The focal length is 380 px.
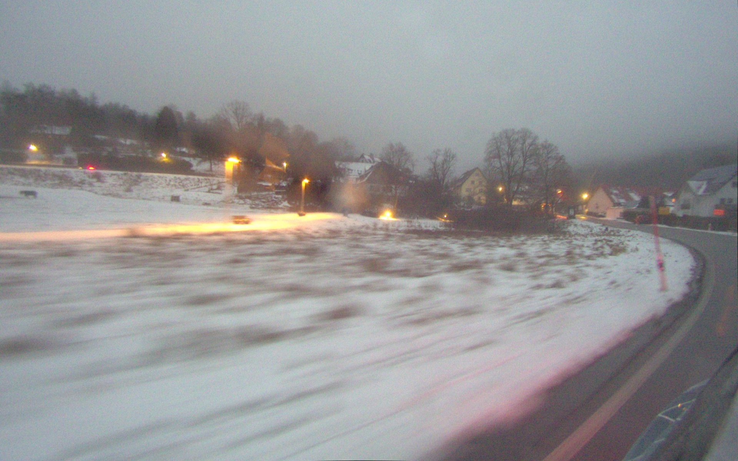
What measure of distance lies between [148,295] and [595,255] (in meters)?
15.4

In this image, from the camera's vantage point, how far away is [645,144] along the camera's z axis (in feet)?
30.2

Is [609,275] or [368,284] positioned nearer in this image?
[368,284]

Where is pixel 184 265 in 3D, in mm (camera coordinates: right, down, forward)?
(-4477, 940, 9531)

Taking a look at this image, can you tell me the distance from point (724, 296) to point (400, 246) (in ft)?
34.3

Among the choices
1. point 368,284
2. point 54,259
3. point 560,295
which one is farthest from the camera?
point 54,259

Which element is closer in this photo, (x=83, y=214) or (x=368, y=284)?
(x=368, y=284)

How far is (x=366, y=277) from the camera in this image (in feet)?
27.8

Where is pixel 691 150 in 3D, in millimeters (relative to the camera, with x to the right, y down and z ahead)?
(7595, -1687, 8853)

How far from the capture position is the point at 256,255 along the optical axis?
11.7 meters

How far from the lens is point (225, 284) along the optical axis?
23.6 ft

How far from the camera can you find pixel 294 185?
232 feet

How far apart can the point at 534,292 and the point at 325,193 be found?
203 feet

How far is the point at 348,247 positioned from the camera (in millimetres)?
15350

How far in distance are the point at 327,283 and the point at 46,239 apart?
12.6 meters

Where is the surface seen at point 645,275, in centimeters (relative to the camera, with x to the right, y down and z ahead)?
(840, 141, 1140)

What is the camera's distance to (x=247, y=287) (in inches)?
277

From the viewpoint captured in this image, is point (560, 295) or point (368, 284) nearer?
point (368, 284)

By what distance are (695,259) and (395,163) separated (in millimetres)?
56348

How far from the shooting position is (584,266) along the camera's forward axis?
12151mm

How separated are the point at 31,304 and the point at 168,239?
10.0 metres

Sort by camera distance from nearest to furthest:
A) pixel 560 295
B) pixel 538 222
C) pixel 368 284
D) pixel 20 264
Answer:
pixel 368 284
pixel 560 295
pixel 20 264
pixel 538 222

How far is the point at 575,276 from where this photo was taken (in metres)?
10.1
